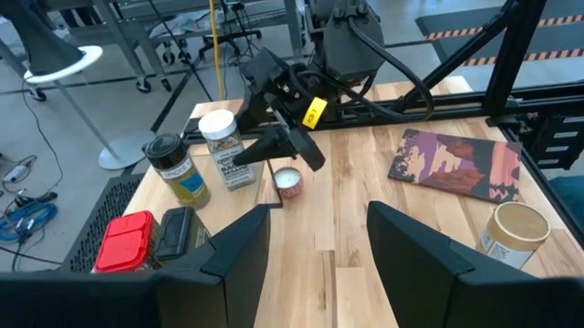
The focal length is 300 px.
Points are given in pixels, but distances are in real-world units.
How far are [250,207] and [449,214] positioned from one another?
0.348 metres

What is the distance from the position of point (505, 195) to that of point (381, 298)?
0.291 meters

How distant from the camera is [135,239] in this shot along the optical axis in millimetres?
288

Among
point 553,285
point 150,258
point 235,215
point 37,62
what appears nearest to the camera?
point 553,285

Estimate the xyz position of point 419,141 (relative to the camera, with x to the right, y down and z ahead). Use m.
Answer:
(0.271, -0.055, 0.641)

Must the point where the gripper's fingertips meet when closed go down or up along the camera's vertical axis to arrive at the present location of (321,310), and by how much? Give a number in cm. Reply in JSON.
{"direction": "down", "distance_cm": 19.2}

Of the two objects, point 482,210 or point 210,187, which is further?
point 482,210

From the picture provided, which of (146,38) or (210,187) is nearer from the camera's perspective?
(210,187)

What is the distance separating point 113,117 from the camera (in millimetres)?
2459

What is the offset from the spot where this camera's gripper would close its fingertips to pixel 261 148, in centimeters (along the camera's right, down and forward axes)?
(-5.1, -4.3, 26.1)

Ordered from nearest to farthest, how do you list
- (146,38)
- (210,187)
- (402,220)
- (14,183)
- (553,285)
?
(553,285) → (402,220) → (210,187) → (14,183) → (146,38)

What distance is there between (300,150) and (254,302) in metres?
0.251

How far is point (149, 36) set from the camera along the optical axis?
2.382 meters

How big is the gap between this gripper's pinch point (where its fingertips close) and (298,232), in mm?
434

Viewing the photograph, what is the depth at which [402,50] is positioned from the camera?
247.2 centimetres

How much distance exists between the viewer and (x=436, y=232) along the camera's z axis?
0.081 meters

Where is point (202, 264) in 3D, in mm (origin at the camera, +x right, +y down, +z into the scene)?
(-20, 21, 63)

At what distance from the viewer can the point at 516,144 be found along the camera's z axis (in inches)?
22.84

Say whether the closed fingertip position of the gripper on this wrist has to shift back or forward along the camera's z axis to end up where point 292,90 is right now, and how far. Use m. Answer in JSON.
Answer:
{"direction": "forward", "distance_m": 0.230}

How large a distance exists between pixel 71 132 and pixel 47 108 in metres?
0.696

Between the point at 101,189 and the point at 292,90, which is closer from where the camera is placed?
the point at 292,90

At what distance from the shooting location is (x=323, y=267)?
1.574ft

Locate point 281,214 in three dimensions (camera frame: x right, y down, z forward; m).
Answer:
(-0.025, 0.092, 0.569)

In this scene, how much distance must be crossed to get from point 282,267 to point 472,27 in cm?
295.4

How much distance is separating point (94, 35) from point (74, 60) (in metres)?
1.335

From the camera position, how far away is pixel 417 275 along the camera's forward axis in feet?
0.237

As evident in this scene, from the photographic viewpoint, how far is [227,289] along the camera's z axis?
0.198ft
